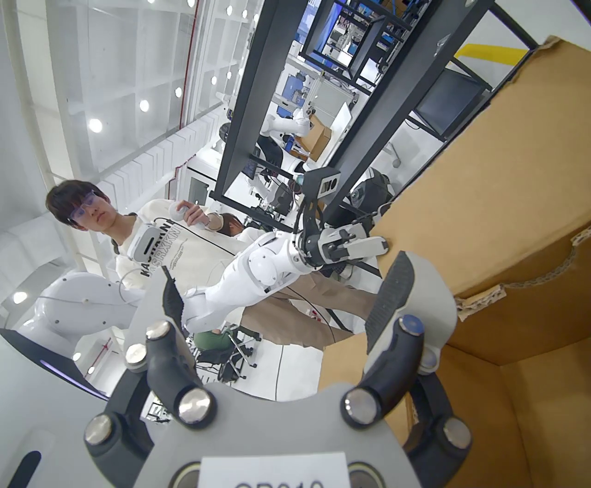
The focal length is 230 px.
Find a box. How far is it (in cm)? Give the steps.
Location: (316, 139)
Opposite edges: (305, 149), (323, 125)
Apparent span = √((323 - 305)² + (149 - 125)²) = 30 px
True span ≈ 20.1 cm
Distance from the camera = focal length · true span / apparent span = 230 · 20.1 / 30 = 154.1 cm
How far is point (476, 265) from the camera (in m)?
0.163
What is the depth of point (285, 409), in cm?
5.7
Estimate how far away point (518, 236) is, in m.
0.141
